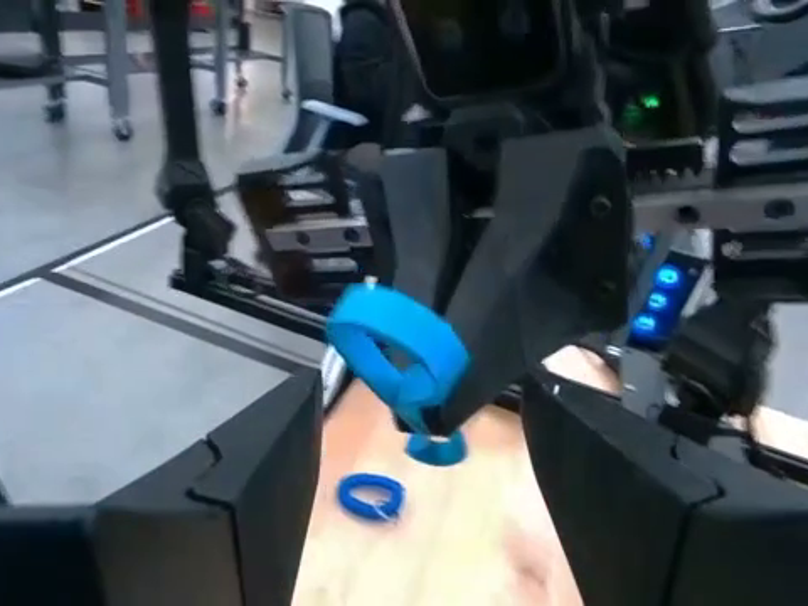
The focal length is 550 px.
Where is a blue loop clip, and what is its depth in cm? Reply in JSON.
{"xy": [377, 512], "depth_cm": 46.4}
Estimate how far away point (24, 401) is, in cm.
159.9
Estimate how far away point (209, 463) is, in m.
0.066
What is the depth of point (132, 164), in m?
3.449
